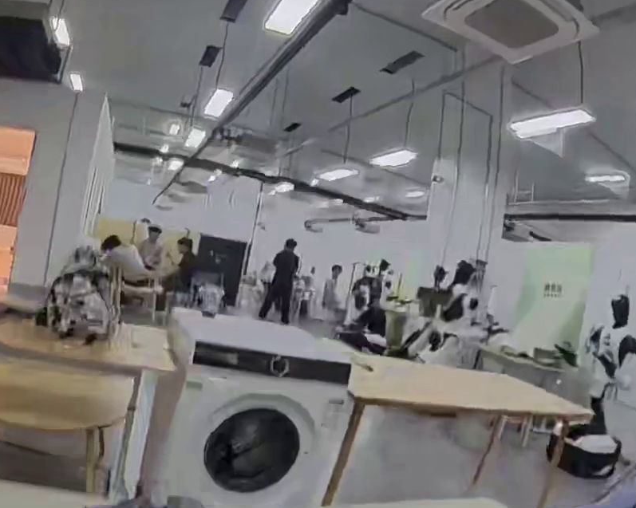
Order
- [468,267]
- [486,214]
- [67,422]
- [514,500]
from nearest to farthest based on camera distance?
[67,422]
[514,500]
[468,267]
[486,214]

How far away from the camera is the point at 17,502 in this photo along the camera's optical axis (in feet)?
2.09

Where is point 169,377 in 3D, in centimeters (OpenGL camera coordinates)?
(-48.7, -41.9, -143.4)

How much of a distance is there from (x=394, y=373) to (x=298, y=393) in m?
0.77

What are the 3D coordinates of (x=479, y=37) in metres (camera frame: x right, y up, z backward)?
(1.466, 1.765, -3.517)

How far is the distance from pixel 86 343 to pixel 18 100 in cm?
551.2

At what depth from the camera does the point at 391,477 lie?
2.80 m

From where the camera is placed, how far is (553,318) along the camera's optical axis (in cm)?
499.8

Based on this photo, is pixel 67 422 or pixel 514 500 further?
pixel 514 500

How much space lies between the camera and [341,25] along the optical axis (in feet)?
23.56

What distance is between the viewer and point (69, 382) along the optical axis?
5.421ft

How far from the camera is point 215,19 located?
23.880 ft

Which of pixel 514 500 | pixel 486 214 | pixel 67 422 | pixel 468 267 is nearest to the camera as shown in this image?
pixel 67 422

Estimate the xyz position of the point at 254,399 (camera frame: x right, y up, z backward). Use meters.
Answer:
(-0.193, -0.472, -1.430)

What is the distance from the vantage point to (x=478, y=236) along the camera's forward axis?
7.15 meters

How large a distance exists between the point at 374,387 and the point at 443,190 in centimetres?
605.7

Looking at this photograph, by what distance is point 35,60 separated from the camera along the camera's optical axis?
4606 mm

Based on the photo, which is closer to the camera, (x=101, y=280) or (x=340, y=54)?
(x=101, y=280)

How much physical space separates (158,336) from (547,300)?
4915 mm

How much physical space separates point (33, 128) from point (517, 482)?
669.8 cm

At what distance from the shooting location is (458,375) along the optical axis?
8.442 ft

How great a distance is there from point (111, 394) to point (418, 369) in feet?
5.22

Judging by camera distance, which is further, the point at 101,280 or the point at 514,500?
the point at 514,500
